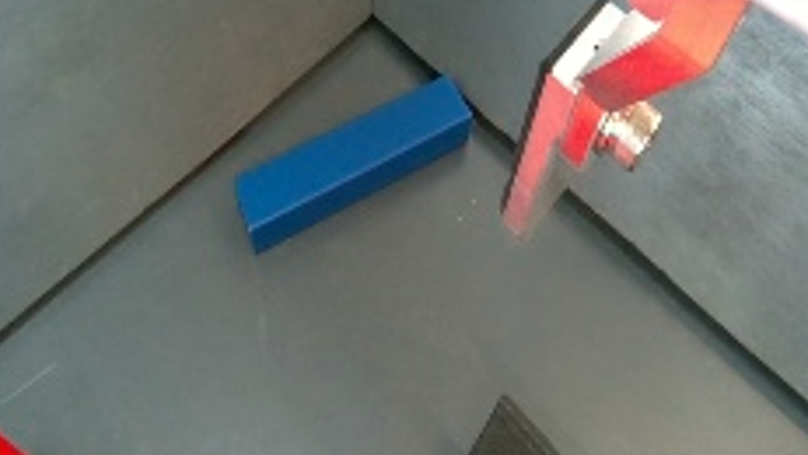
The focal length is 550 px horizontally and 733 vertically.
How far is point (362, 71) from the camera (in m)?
0.395
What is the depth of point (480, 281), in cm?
31.8
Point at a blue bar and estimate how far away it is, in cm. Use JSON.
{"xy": [295, 190], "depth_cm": 32.0}
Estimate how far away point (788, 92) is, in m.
0.284
